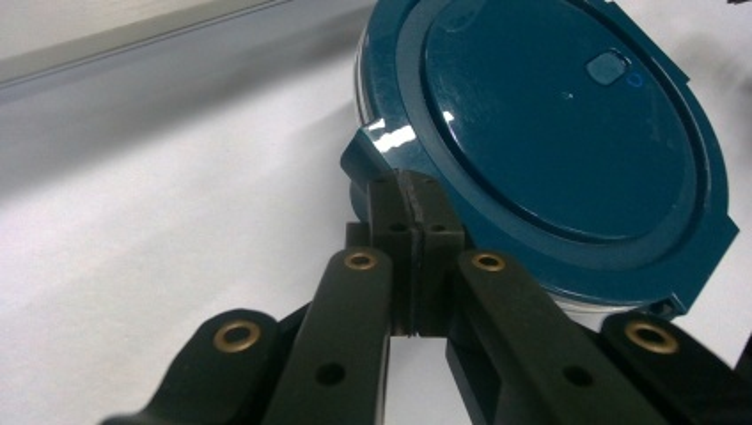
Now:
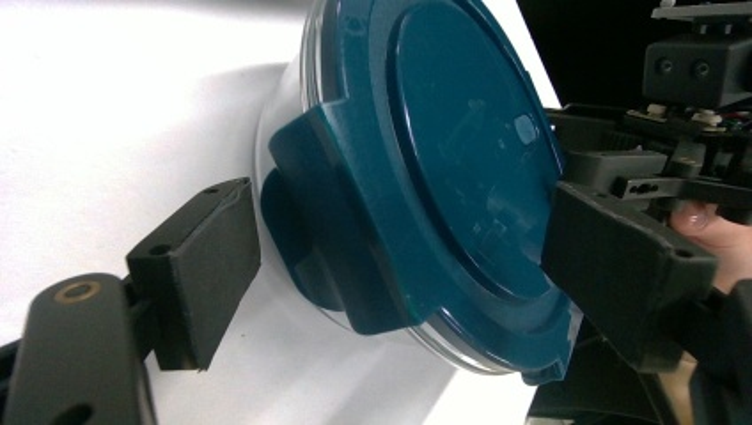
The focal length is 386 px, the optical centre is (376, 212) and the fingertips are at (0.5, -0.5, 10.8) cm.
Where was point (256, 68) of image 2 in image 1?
[344, 107]
